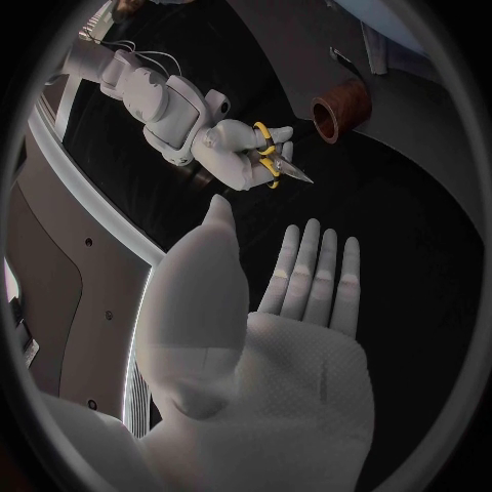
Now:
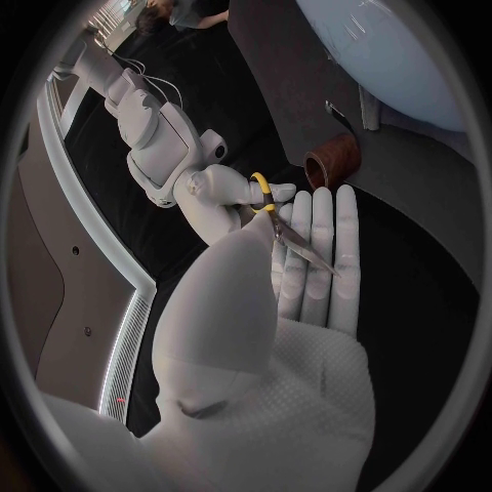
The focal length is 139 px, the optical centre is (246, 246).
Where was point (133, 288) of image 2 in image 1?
[149, 266]
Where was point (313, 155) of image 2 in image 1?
[320, 100]
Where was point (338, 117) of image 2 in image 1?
[344, 63]
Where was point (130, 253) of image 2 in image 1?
[142, 233]
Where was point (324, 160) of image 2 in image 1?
[332, 105]
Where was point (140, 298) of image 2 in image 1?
[157, 274]
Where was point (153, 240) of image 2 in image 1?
[163, 215]
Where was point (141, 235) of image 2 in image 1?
[151, 213]
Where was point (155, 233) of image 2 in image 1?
[164, 208]
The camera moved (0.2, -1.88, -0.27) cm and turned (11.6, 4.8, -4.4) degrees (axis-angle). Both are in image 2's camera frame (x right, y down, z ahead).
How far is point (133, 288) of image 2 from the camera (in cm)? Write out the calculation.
In image 1: (149, 266)
Lens distortion: too large to triangulate
Depth ≈ 114.1 cm
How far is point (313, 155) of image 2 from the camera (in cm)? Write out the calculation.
In image 1: (320, 100)
Lens distortion: too large to triangulate
Depth ≈ 23.4 cm
